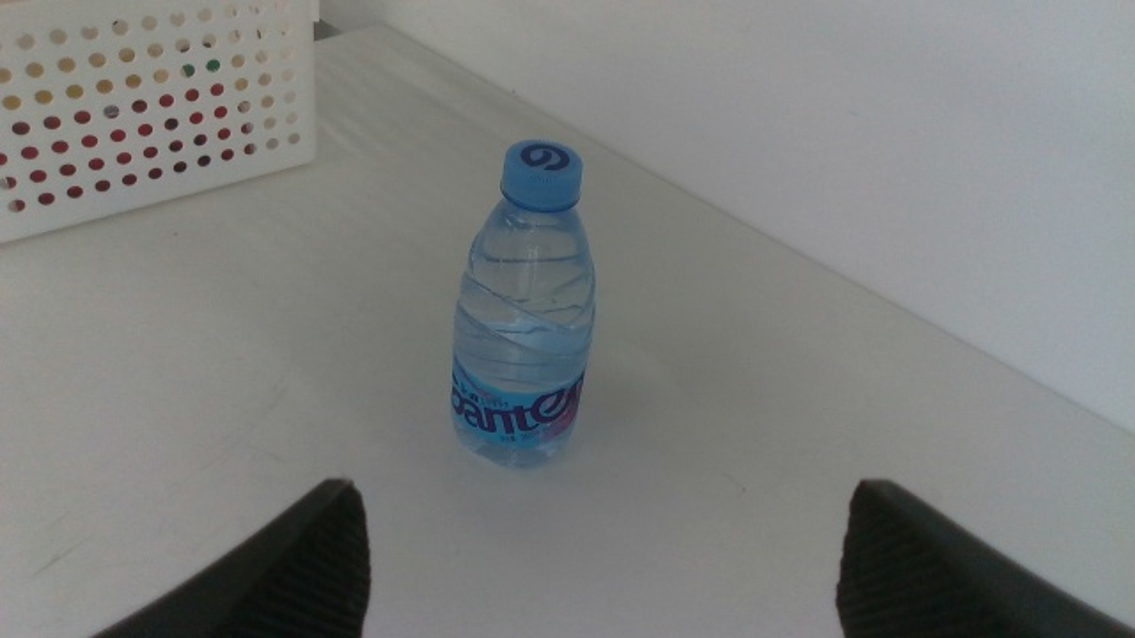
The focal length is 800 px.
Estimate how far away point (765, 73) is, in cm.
53.5
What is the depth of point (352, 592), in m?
0.110
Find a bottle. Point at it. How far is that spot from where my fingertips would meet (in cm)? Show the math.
Where the fingertips would meet: pixel (612, 532), depth ≈ 11.9 cm
Bottle: pixel (525, 302), depth ≈ 33.4 cm
Forward = object depth - fingertip depth = 33.4 - 11.9 = 21.5 cm
Right of the fingertips ≈ -2.4 cm
Down from the fingertips ≈ -3.8 cm
Total distance = sqrt(forward^2 + right^2 + down^2) = sqrt(21.5^2 + (-2.4)^2 + (-3.8)^2) = 22.0 cm
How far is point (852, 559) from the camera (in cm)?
11.5
